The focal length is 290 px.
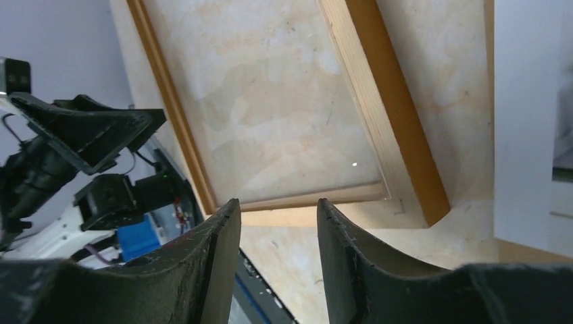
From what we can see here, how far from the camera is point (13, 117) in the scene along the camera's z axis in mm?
599

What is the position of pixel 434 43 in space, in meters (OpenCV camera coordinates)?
(0.059, -0.048, 0.115)

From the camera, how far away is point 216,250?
9.0 centimetres

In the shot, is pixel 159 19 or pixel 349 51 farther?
pixel 159 19

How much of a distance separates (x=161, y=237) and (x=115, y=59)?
501mm

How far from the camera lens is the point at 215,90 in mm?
294

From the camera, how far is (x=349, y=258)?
78mm

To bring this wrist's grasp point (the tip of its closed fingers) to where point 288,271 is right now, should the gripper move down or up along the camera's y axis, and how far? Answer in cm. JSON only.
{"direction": "down", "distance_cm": 8.5}

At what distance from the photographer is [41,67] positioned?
587 mm

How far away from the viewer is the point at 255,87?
231 millimetres

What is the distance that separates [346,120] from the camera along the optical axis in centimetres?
16.5

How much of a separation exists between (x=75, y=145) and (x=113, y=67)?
1.483ft

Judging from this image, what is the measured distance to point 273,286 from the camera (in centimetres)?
33.2

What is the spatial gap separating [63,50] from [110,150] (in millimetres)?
452

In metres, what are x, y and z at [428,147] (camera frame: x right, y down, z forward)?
(0.064, -0.007, 0.130)

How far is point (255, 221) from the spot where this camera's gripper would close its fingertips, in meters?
0.128

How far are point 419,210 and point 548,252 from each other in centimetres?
4.3

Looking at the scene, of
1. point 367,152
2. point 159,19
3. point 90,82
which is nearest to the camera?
point 367,152

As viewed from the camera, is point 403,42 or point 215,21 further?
point 215,21

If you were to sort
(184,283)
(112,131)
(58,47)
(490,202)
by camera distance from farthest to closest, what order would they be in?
(58,47) > (112,131) > (490,202) > (184,283)

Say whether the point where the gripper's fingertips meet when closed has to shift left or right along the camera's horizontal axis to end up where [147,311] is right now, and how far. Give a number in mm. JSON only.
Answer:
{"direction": "left", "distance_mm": 21}

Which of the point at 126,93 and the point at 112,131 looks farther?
the point at 126,93

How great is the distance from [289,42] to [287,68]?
0.64 inches

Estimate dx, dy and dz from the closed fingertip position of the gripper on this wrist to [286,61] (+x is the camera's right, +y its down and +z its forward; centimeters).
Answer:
(0.4, -8.7, 4.2)

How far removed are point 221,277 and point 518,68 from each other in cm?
11.8

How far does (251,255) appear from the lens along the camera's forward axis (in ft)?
1.176

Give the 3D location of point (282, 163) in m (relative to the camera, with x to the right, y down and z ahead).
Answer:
(-0.003, -0.001, 0.233)
